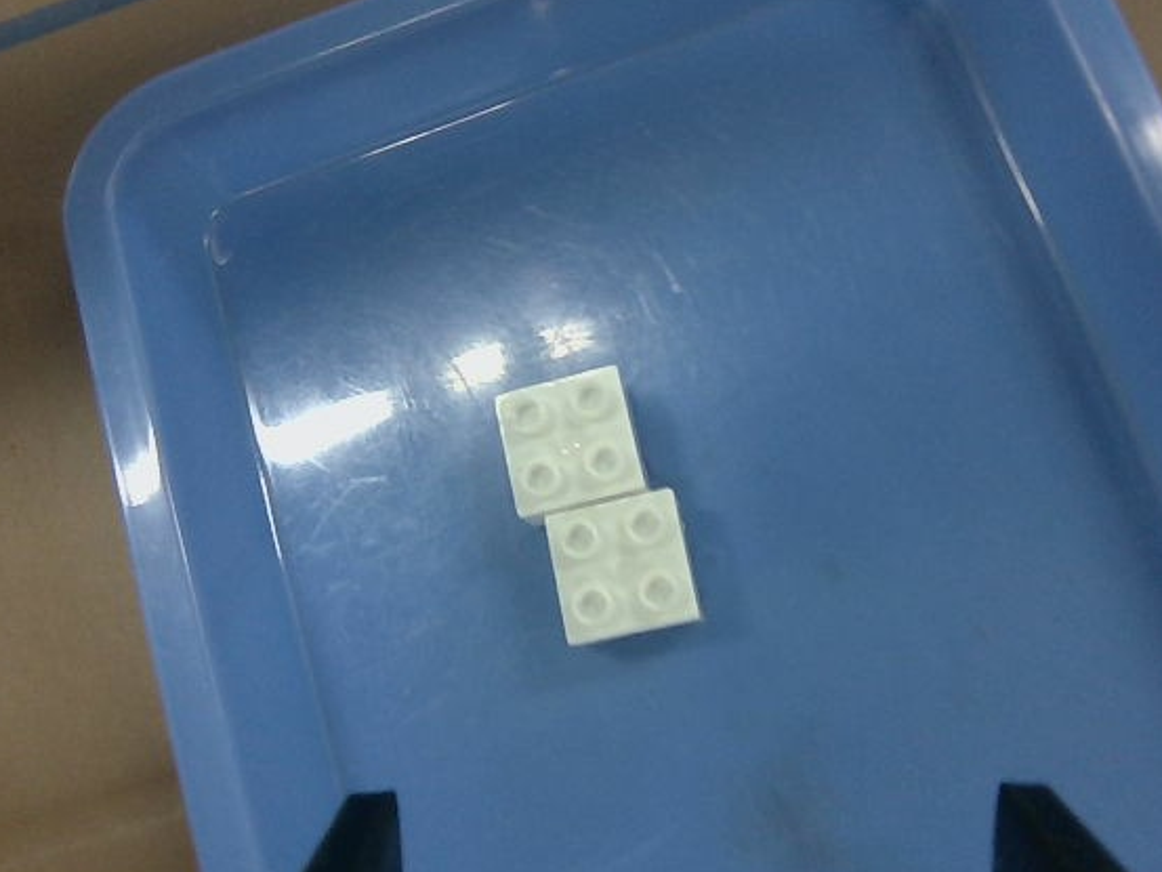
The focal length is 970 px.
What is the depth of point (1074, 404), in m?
0.24
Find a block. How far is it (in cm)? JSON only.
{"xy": [618, 551], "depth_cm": 22.6}
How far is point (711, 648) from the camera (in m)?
0.24
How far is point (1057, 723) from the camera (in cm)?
22.7
